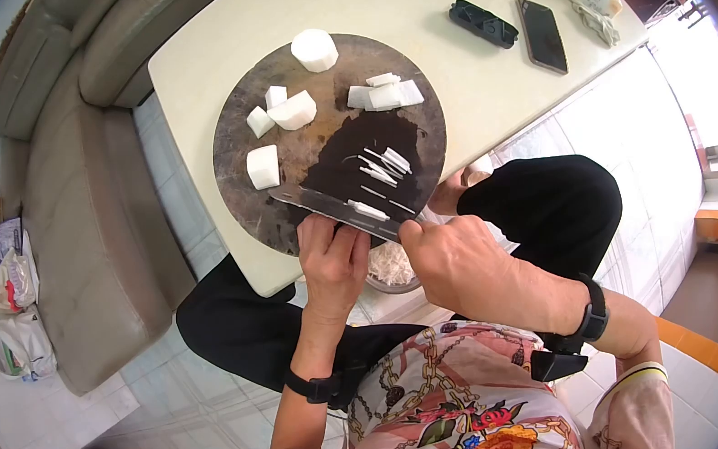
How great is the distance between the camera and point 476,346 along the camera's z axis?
0.320 meters

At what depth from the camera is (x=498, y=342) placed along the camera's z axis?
32.5cm

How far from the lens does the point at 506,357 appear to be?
11.99 inches

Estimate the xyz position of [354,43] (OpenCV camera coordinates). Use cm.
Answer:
(-0.3, -24.8, 32.5)

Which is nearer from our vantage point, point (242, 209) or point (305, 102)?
point (305, 102)

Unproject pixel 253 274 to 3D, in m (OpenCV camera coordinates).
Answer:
(-0.155, 0.072, 0.386)

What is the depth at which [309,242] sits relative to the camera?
0.291 m

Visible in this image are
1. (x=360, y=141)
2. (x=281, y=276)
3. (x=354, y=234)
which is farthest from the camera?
(x=281, y=276)

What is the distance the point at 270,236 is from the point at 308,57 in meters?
0.233

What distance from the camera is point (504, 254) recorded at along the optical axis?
0.204 metres

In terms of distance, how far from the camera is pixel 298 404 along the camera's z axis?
289 mm

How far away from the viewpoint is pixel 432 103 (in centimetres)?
31.7

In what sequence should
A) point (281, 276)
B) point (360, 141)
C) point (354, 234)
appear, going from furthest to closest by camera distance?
point (281, 276) → point (360, 141) → point (354, 234)

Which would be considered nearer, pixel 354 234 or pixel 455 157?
pixel 354 234

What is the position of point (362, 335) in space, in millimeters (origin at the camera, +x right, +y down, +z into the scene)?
(7, 189, 453)

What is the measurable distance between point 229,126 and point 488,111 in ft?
1.190

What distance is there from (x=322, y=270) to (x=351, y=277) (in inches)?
1.44

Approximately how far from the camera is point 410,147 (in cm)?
32.0

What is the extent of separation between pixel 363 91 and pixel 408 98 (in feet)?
0.181

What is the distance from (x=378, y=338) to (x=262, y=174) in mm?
315

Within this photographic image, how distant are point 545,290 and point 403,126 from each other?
0.238 metres

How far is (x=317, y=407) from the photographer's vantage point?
0.974 ft

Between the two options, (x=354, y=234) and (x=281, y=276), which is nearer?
(x=354, y=234)
